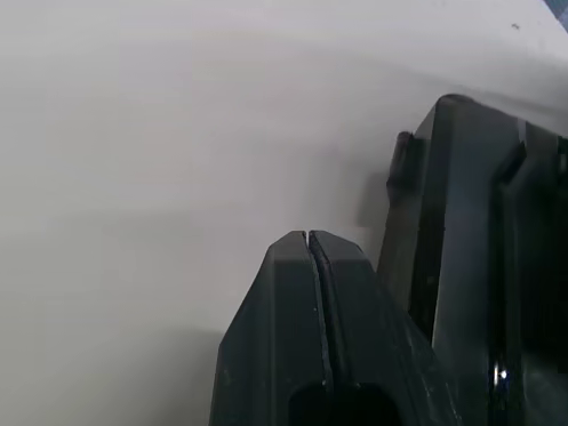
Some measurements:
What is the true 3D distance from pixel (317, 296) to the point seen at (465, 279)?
5.4 centimeters
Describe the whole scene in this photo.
A gripper with its two fingers close together points in from the bottom of the view, over a pale, smooth surface. A shiny, dark, hard-edged object with ridges and a recessed part sits on the right, partly cut off by the frame. The rest of the surface is mostly bare, with soft shadows and a small bluish patch in the top right corner.
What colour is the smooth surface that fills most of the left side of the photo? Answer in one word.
White
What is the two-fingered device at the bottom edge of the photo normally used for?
It is used for gripping and picking up objects.
